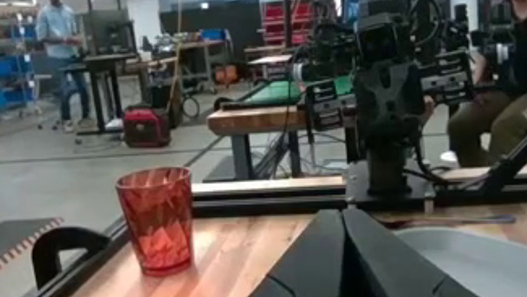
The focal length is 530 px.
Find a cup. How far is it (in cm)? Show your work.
Position in the image: (154, 190)
Edge pixels: (153, 169), (156, 276)
Size in the image = sqrt((156 - 153)^2 + (276 - 169)^2) = 107 px
True size ≈ 13.3 cm
Depth = focal length * true size / size in the image = 530 * 13.3 / 107 = 65.9 cm
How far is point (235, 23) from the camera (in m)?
5.740
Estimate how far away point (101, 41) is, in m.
5.754
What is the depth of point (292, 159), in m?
2.875
